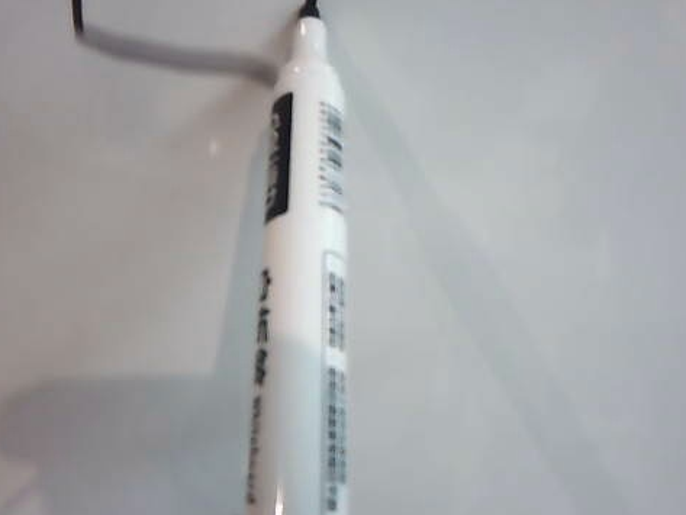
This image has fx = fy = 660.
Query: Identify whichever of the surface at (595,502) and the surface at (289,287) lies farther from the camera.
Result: The surface at (595,502).
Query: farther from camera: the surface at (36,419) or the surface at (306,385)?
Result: The surface at (36,419).
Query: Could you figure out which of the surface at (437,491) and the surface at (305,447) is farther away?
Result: The surface at (437,491).
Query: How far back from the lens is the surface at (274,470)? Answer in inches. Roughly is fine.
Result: 4 inches.
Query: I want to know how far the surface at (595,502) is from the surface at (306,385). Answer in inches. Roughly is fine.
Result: 6 inches.
